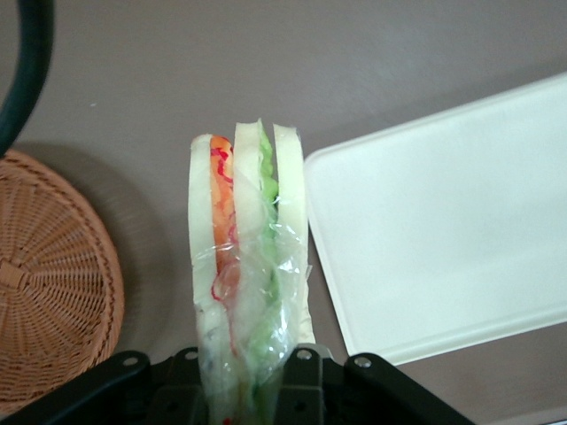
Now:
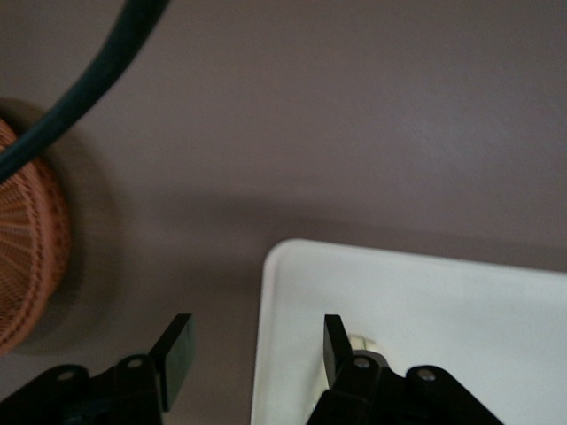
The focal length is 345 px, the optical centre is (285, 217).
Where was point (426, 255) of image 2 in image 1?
[423, 121]
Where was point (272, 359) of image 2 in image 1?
[336, 268]
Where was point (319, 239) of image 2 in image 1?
[333, 147]
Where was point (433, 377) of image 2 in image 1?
on the gripper
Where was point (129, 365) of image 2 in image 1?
on the gripper
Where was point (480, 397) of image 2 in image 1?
[511, 217]
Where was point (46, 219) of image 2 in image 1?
[97, 222]
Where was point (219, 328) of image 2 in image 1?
hidden
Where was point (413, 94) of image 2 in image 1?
out of view
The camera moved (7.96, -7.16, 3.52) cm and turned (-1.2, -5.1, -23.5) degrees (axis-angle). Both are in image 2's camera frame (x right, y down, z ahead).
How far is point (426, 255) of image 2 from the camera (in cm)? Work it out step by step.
In image 1: (423, 121)
Lens distortion: small
Corrected for the turn = (423, 121) rotated by (1.2, 5.1, 23.5) degrees = (490, 182)
Parallax in y = 182 − 255 = -73 px
Pixels from centre = 182 − 217 = -35 px
Depth = (focal length × move down − pixels from centre × move ahead) / parallax = (345 × (-7.16) − (-35) × 3.52) / (-73) = (-2470.2 − (-123.2)) / (-73) = -2347 / (-73) = 32.2 cm
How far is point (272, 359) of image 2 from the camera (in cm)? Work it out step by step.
In image 1: (336, 268)
Lens distortion: small
Corrected for the turn = (336, 268) rotated by (1.2, 5.1, 23.5) degrees = (343, 284)
Parallax in y = 284 − 359 = -75 px
Pixels from centre = 284 − 217 = 67 px
Depth = (focal length × move down − pixels from centre × move ahead) / parallax = (345 × (-7.16) − 67 × 3.52) / (-75) = (-2470.2 − 235.84) / (-75) = -2706.04 / (-75) = 36.1 cm
